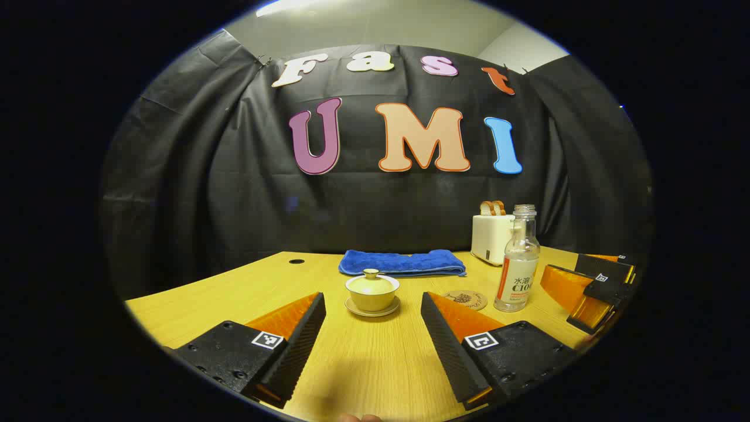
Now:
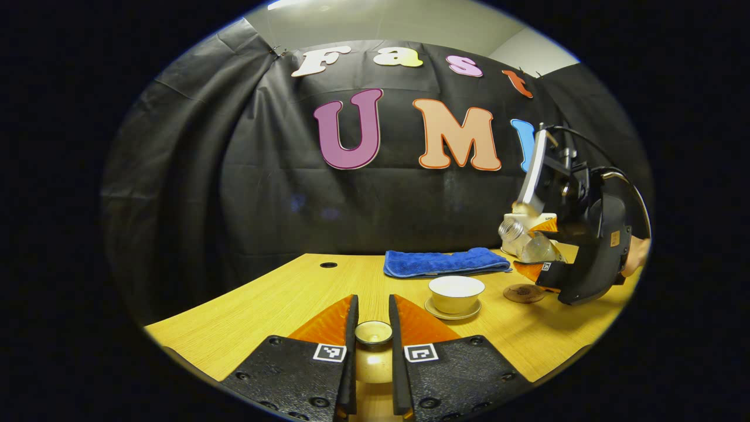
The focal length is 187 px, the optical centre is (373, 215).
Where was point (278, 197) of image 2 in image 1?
[257, 201]
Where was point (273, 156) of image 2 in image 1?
[254, 163]
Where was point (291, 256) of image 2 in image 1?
[268, 253]
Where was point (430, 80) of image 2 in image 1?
[400, 83]
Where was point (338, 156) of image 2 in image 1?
[308, 162]
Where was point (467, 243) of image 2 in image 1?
[434, 244]
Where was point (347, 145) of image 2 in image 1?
[315, 152]
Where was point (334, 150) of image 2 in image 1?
[304, 156]
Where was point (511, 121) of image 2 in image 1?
[484, 119]
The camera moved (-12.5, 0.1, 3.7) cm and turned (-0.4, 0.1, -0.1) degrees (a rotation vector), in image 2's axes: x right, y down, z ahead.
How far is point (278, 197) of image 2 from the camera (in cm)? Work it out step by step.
Same point in image 1: (257, 201)
Lens distortion: too large to triangulate
Depth by eye ≈ 61.7 cm
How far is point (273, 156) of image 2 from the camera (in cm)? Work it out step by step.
Same point in image 1: (254, 163)
Lens distortion: too large to triangulate
Depth by eye ≈ 59.9 cm
